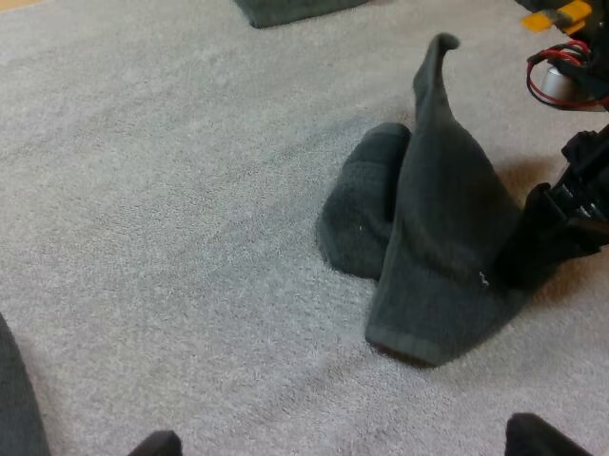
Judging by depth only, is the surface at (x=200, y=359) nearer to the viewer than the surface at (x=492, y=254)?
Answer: yep
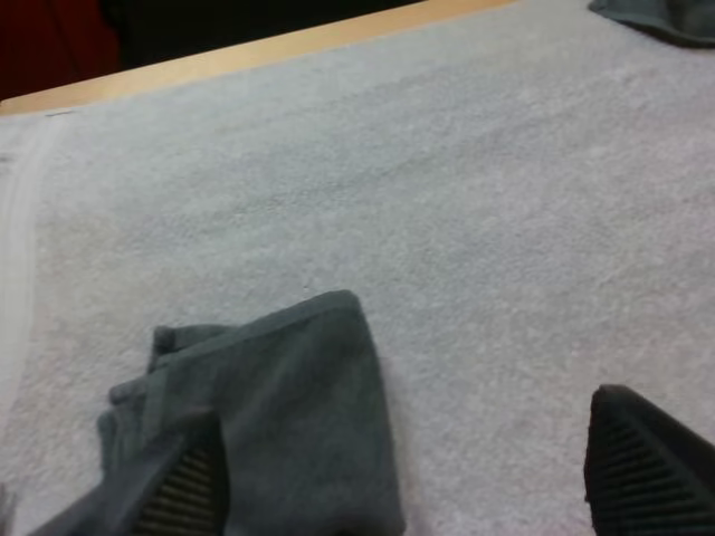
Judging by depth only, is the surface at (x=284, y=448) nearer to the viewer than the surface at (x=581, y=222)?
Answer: yep
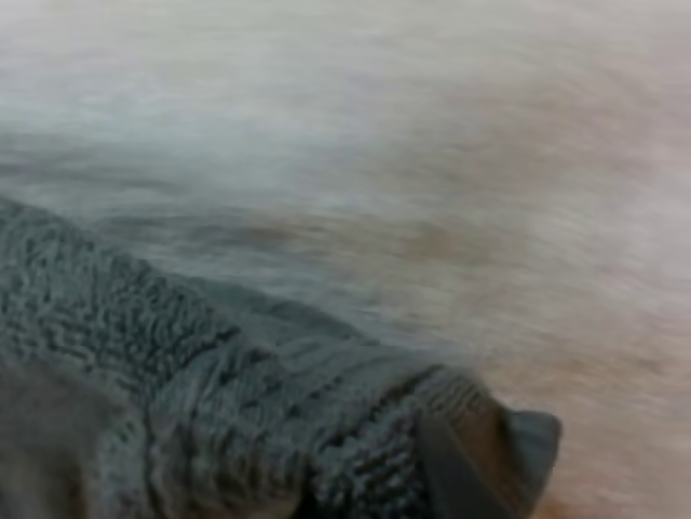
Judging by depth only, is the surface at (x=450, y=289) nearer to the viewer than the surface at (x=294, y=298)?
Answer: nope
